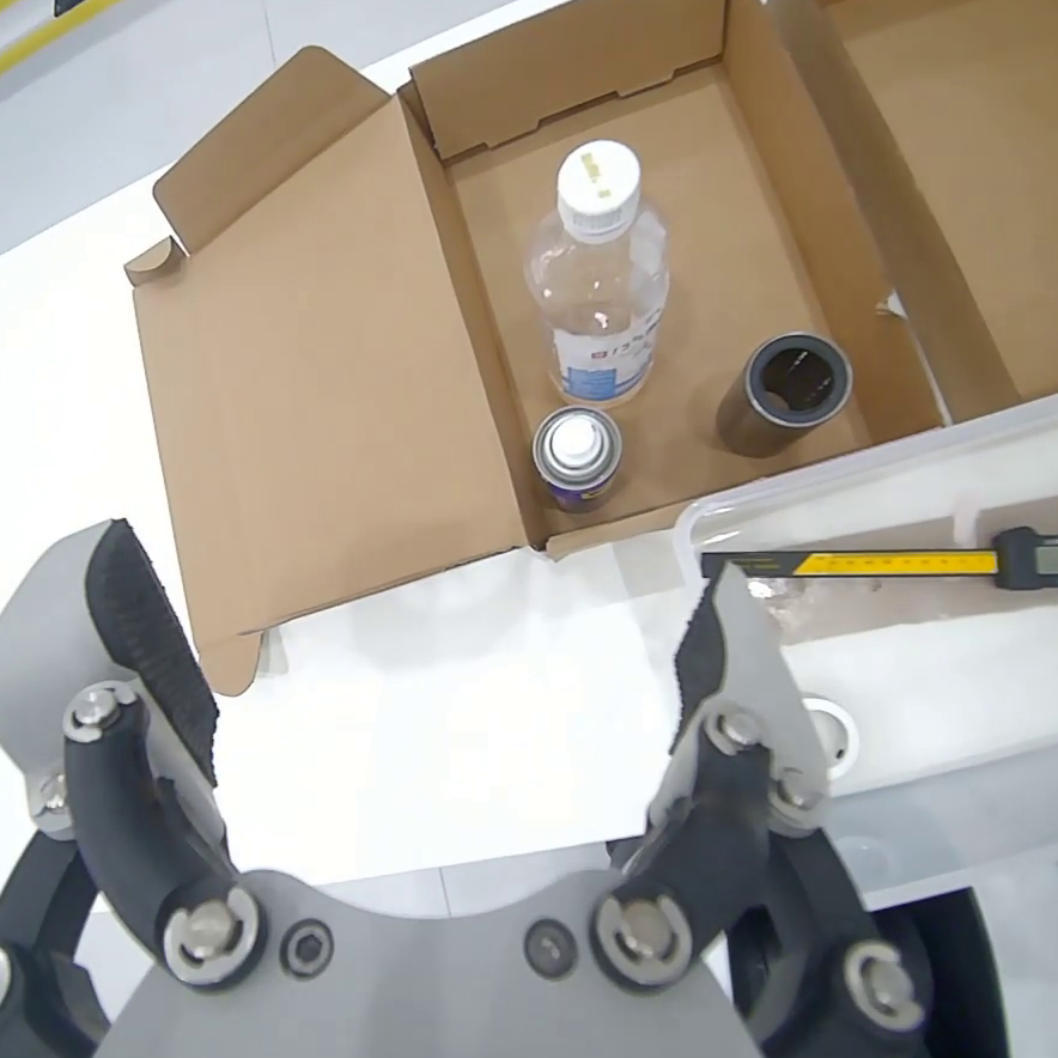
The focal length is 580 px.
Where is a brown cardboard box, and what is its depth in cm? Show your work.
Position in the image: (342, 335)
Endpoints: (154, 415), (833, 155)
Size in the image = √((833 − 154)² + (415 − 155)²) = 727 px
Actual size ≈ 48.8 cm
Distance = focal length × actual size / size in the image = 580 × 48.8 / 727 = 38.9 cm
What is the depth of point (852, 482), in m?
0.337
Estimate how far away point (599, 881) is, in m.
0.064
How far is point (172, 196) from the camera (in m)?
0.408
